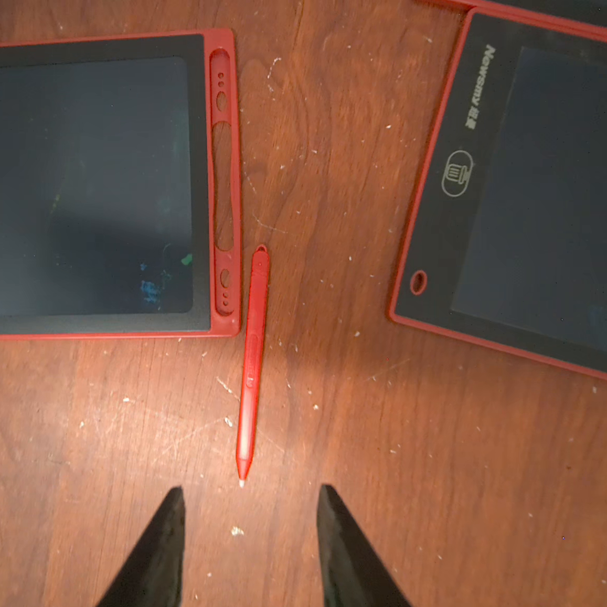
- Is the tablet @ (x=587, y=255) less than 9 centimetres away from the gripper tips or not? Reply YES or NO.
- NO
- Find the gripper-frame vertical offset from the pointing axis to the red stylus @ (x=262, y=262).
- 2.8 centimetres up
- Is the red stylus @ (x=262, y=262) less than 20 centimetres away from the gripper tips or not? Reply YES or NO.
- YES
